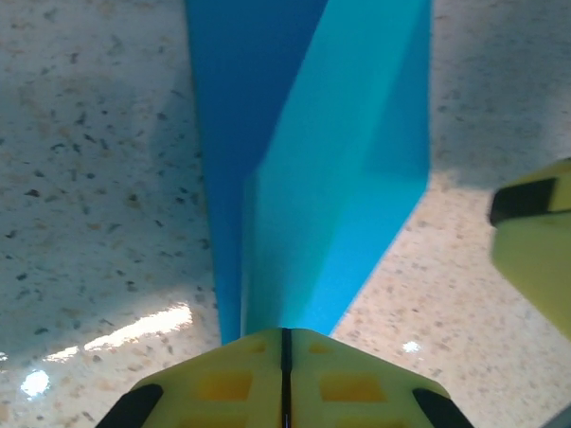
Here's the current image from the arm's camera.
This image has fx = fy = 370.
Input: How far into the scene is point (466, 136), counting from the camera? A rough figure will do.
Output: The depth at point (466, 136) is 16 centimeters.
Input: How far into the scene is point (236, 388), counting from the camera? A rough figure will do.
Output: The depth at point (236, 388) is 7 centimeters.
Input: How far into the scene is point (125, 114), counting from the camera? A rough figure will do.
Output: The depth at point (125, 114) is 10 centimeters.
Input: How far into the scene is point (300, 381), counting from the camera? A rough figure will do.
Output: The depth at point (300, 381) is 7 centimeters.
Input: How far into the scene is point (365, 269), counting from the camera? A rough figure will do.
Output: The depth at point (365, 269) is 15 centimeters.
Input: How far into the scene is point (413, 40), counting from the camera? A rough figure will do.
Output: The depth at point (413, 40) is 14 centimeters.
Input: Find the distance between point (488, 273) and the camera. A rough figure will do.
Output: From where the picture was taken, point (488, 273) is about 19 centimeters away.
